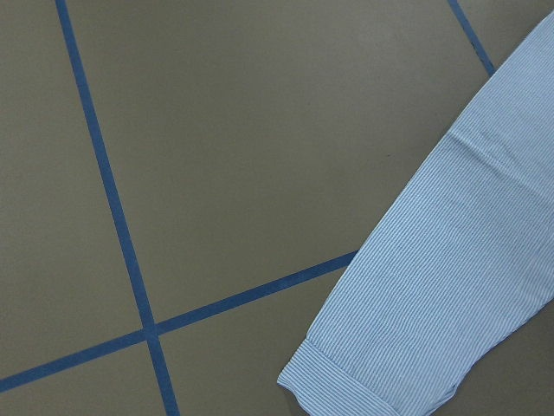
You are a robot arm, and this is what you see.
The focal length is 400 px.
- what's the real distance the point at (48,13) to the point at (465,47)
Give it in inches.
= 17.3
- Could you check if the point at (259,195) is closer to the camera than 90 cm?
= Yes
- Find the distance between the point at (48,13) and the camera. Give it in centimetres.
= 41.7
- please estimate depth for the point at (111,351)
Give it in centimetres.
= 33.5
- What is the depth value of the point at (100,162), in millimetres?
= 377
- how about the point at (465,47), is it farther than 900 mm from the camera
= No
